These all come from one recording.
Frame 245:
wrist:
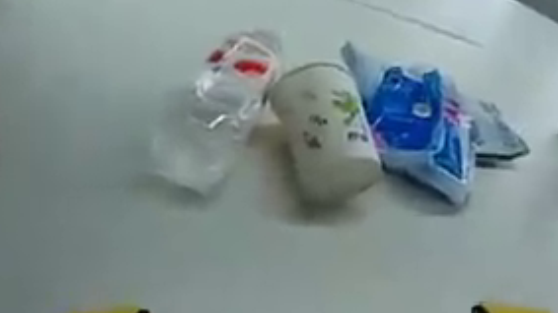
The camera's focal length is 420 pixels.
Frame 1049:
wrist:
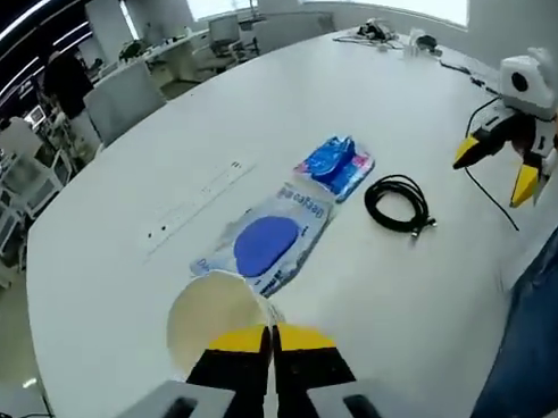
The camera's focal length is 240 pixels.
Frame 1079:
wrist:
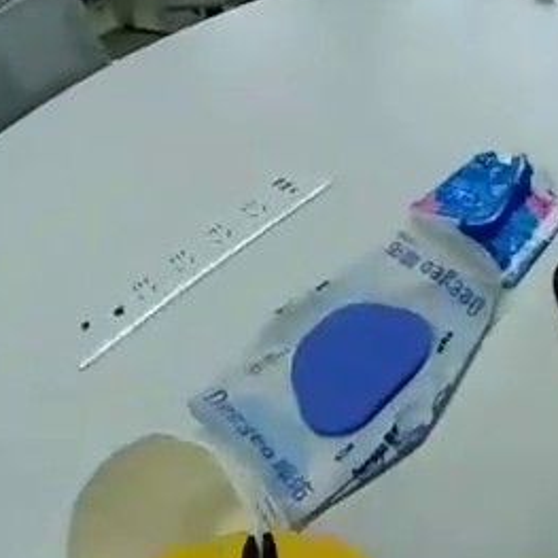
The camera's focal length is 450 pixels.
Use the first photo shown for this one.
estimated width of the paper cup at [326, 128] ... 0.06 meters
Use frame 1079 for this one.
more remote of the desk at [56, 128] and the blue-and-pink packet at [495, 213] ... the desk
